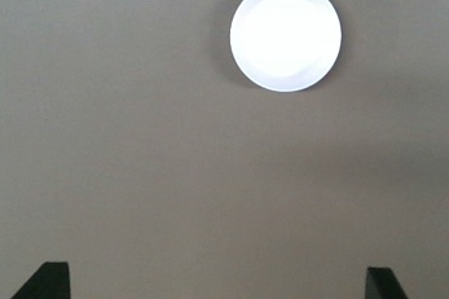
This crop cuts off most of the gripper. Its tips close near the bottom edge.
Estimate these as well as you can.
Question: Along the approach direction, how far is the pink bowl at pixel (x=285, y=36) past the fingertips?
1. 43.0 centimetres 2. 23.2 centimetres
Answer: 1.

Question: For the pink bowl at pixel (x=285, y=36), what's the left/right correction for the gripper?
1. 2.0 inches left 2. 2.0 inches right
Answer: 2.

